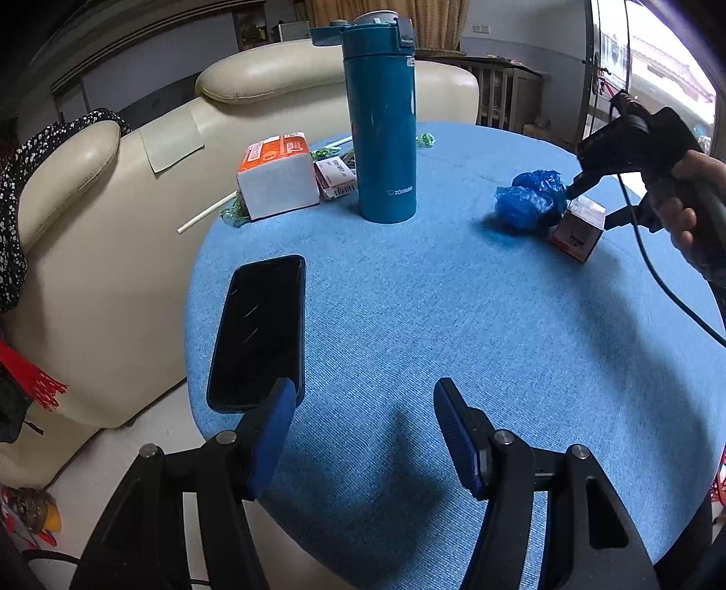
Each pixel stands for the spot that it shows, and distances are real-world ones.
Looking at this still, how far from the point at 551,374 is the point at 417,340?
109 mm

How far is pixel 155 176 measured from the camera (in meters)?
0.36

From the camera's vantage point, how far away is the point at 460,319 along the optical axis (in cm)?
21.0

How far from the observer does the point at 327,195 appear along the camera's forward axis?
1.115 feet

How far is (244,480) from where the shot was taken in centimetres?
5.9

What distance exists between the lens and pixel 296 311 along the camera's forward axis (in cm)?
22.1

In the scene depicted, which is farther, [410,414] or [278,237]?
[278,237]

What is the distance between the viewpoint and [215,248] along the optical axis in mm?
305

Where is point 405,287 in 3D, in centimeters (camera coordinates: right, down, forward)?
(3.7, -2.1, 23.6)

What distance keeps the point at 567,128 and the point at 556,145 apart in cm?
36.5

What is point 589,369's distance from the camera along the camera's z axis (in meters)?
0.17

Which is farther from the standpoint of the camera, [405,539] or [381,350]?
[381,350]

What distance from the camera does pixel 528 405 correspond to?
6.25 inches

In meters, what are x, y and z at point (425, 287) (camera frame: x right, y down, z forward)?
(0.054, -0.020, 0.234)

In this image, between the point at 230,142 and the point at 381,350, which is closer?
the point at 381,350

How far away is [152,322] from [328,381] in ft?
1.86

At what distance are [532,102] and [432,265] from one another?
93.25 inches

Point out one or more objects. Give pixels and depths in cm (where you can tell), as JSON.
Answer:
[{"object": "black phone", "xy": [258, 331], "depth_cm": 21.0}, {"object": "tall teal flask", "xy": [384, 122], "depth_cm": 21.5}, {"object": "carton", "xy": [579, 226], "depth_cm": 21.5}, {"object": "cream sofa", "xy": [113, 191]}, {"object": "white straw", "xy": [207, 213], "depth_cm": 36.0}, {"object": "bag", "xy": [528, 202], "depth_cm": 23.2}]
